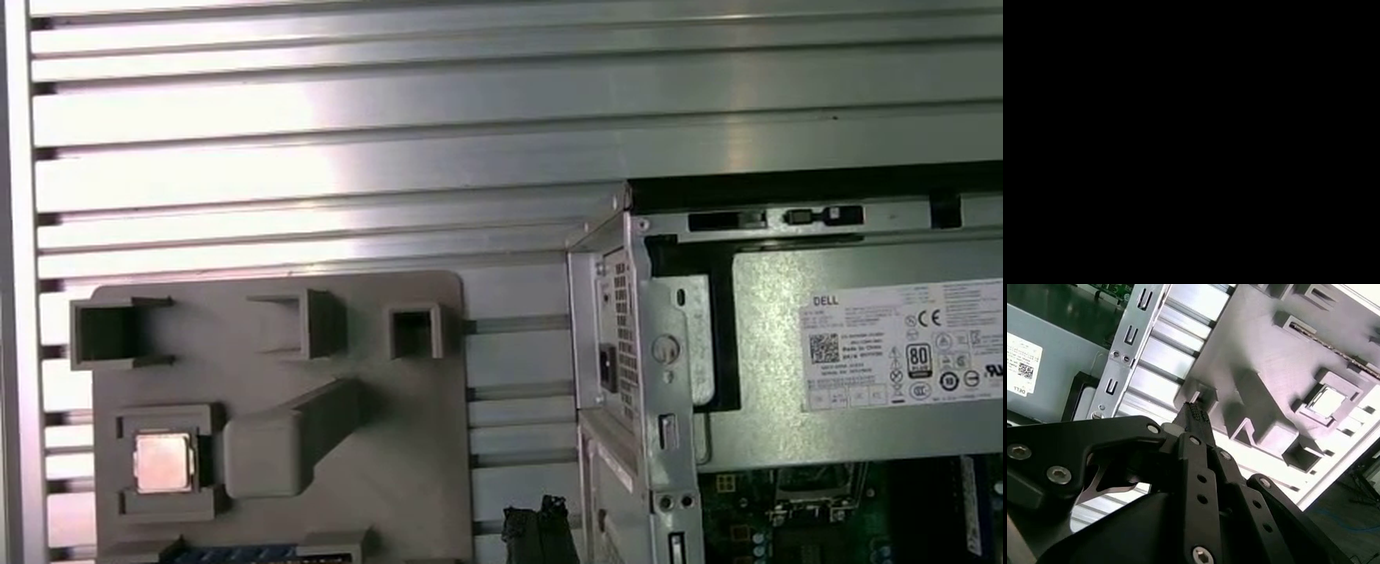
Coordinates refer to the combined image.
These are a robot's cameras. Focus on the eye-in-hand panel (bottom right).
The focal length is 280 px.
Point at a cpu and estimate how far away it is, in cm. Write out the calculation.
Pixel: (1326, 403)
Endpoints: (1317, 413), (1335, 391)
Apparent size = √((1335 - 1317)² + (413 - 391)²) = 28 px
Real size ≈ 3.4 cm
Depth = focal length × real size / apparent size = 280 × 3.4 / 28 = 34.0 cm
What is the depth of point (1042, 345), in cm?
19.0
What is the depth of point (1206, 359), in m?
0.346
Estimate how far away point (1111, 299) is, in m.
0.309
